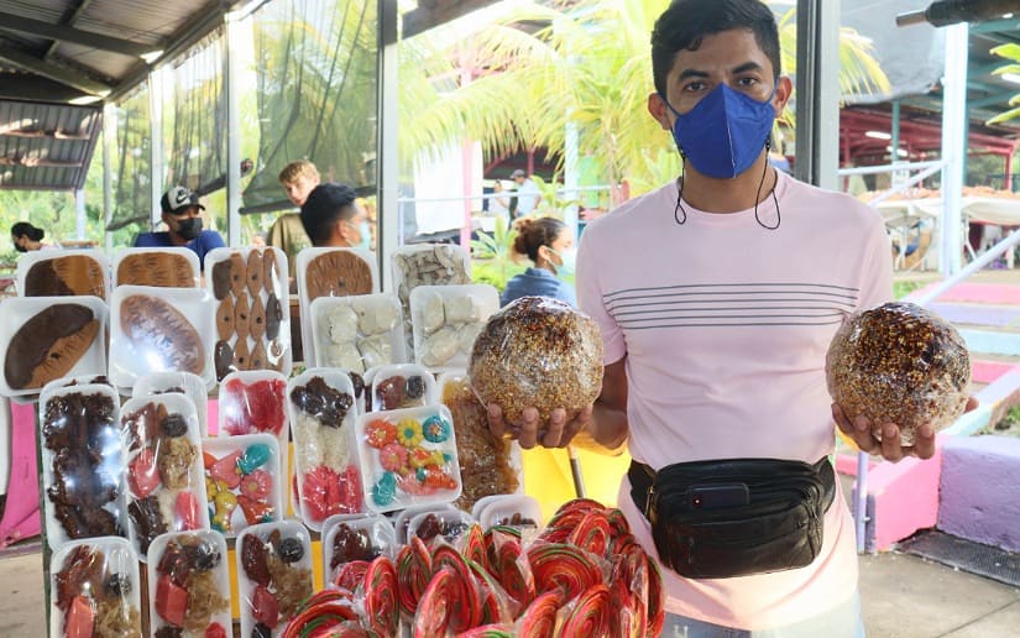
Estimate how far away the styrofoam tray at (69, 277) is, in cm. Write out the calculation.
Edges: (17, 271), (109, 274)
True size ≈ 25.3 cm
Apparent size = √((109 − 17)² + (274 − 271)²) = 92 px
Focal length ≈ 860 px
Distance from the camera = focal length × true size ÷ apparent size = 860 × 25.3 ÷ 92 = 236.5 cm
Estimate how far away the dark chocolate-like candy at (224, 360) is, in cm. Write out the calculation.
Edges: (219, 340), (224, 378)
True size ≈ 10.5 cm
Apparent size = √((224 − 219)² + (378 − 340)²) = 38 px
Distance from the camera = focal length × true size ÷ apparent size = 860 × 10.5 ÷ 38 = 237.6 cm
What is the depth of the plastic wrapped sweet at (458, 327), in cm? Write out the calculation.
Edges: (409, 306), (499, 306)
True size ≈ 24.6 cm
Apparent size = 499 − 409 = 90 px
Distance from the camera = focal length × true size ÷ apparent size = 860 × 24.6 ÷ 90 = 235.1 cm
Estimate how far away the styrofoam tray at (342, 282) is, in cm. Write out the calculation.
Edges: (313, 247), (313, 366)
True size ≈ 34.5 cm
Apparent size = 366 − 247 = 119 px
Distance from the camera = focal length × true size ÷ apparent size = 860 × 34.5 ÷ 119 = 249.3 cm
